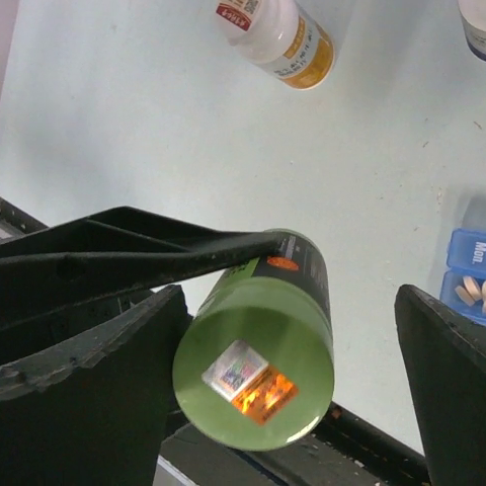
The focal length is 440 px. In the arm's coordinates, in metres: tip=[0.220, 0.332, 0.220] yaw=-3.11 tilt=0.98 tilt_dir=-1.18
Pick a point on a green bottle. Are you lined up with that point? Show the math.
Green bottle: at (254, 354)
Spot straight below the gripper: (290, 294)
Gap right in the picture ≈ 0.003 m
Gap up in the picture ≈ -0.014 m
Picture right, in the arm's axes = (cos(yaw), sin(yaw)) = (cos(-3.11), sin(-3.11)) = (-1.000, -0.032)
Picture up, in the arm's axes = (-sin(yaw), cos(yaw)) = (0.032, -1.000)
Move = gap right * picture right + gap up * picture up = 0.003 * (-1.000, -0.032) + (-0.014) * (0.032, -1.000) = (-0.003, 0.014) m
Goal = tip + move = (0.220, 0.332) + (-0.003, 0.014) = (0.217, 0.346) m
Length of the move = sqrt((-0.003)^2 + 0.014^2) = 0.014 m
Lined up (within 0.02 m)? 0.014 < 0.02, so yes
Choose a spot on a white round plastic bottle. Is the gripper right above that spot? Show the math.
White round plastic bottle: at (271, 30)
Spot straight below the gripper: (290, 294)
Gap right in the picture ≈ -0.067 m
Gap up in the picture ≈ 0.151 m
Picture right, in the arm's axes = (cos(yaw), sin(yaw)) = (cos(-3.11), sin(-3.11)) = (-1.000, -0.032)
Picture up, in the arm's axes = (-sin(yaw), cos(yaw)) = (0.032, -1.000)
Move = gap right * picture right + gap up * picture up = -0.067 * (-1.000, -0.032) + 0.151 * (0.032, -1.000) = (0.072, -0.149) m
Goal = tip + move = (0.220, 0.332) + (0.072, -0.149) = (0.292, 0.183) m
Length of the move = sqrt(0.072^2 + (-0.149)^2) = 0.165 m
Lined up (within 0.02 m)? 0.165 >= 0.02, so no
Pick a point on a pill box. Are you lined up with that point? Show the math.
Pill box: at (480, 250)
Spot straight below the gripper: (290, 294)
Gap right in the picture ≈ 0.045 m
Gap up in the picture ≈ 0.014 m
Picture right, in the arm's axes = (cos(yaw), sin(yaw)) = (cos(-3.11), sin(-3.11)) = (-1.000, -0.032)
Picture up, in the arm's axes = (-sin(yaw), cos(yaw)) = (0.032, -1.000)
Move = gap right * picture right + gap up * picture up = 0.045 * (-1.000, -0.032) + 0.014 * (0.032, -1.000) = (-0.045, -0.015) m
Goal = tip + move = (0.220, 0.332) + (-0.045, -0.015) = (0.175, 0.317) m
Length of the move = sqrt((-0.045)^2 + (-0.015)^2) = 0.047 m
Lined up (within 0.02 m)? 0.047 >= 0.02, so no
